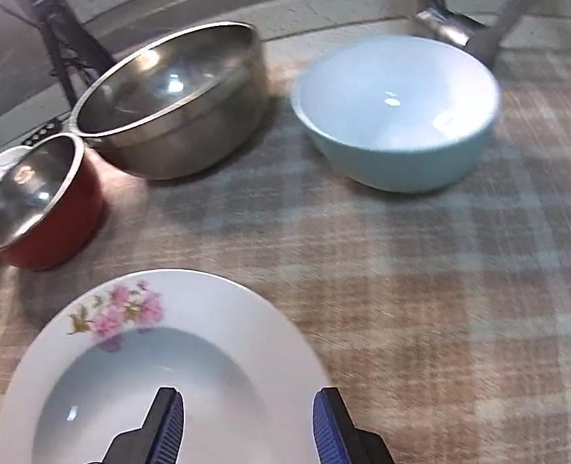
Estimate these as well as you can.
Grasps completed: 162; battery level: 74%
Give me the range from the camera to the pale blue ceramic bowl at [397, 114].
23.4 centimeters.

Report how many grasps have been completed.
162 grasps

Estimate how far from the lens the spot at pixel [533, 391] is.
15.2 centimeters.

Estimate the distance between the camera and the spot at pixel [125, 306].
20.4 centimeters.

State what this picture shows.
A gripper is held over a white floral dish, with several bowls nearby on a checked cloth.

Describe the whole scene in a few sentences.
A checked cloth in brown, pink and grey tones covers the surface. A white dish with pink flowers on its rim sits in front of the dark gripper fingers, while a red bowl with a metal interior, a stainless-steel bowl and a pale blue bowl stand farther back. Some dark and metallic equipment is partly visible along the top edge.

